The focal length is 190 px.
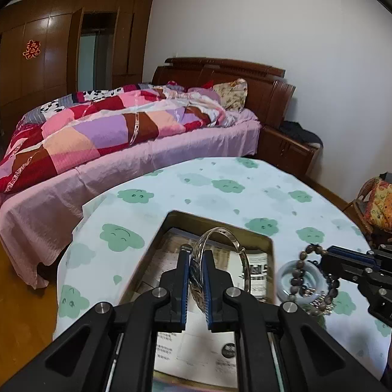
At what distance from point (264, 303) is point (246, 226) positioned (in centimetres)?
24.3

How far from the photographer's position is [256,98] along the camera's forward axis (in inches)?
60.86

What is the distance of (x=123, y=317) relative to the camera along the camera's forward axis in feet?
0.20

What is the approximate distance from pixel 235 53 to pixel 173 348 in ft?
7.99

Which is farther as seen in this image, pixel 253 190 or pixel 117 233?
pixel 253 190

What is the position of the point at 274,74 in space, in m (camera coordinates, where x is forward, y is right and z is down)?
(1.404, 0.762, -1.202)

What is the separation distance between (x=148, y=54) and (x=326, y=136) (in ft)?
10.27

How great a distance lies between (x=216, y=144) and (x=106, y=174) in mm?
733

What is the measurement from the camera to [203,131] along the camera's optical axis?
115.5 cm

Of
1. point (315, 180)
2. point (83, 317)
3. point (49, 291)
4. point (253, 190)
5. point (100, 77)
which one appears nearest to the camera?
point (83, 317)

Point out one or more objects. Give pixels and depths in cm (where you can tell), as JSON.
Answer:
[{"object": "cloud-print cloth", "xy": [221, 187], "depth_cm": 38.3}, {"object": "pale jade bangle", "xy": [285, 286]}, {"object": "silver bangle", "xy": [221, 238]}, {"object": "cushion", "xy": [391, 205]}, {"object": "bed", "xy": [131, 129], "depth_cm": 82.0}, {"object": "beads", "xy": [299, 265], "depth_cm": 23.0}]

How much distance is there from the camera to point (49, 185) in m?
0.54

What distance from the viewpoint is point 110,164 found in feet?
2.39

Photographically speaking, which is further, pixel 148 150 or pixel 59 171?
pixel 148 150

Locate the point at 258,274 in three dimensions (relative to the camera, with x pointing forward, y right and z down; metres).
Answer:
(0.224, 0.085, 0.105)

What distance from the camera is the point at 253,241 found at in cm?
25.0

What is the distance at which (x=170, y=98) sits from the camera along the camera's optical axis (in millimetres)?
1378

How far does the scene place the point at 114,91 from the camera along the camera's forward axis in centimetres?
170.2
